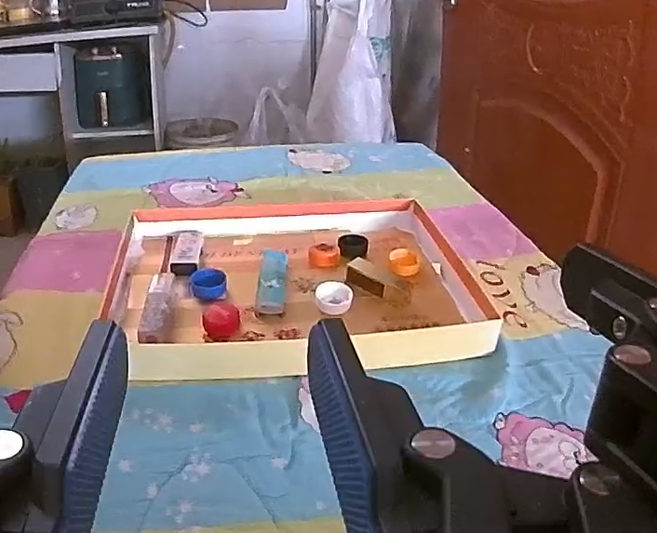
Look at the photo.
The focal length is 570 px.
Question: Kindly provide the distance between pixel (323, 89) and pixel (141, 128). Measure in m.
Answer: 0.65 m

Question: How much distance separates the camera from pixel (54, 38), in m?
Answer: 1.56 m

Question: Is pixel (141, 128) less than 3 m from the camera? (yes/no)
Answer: Yes

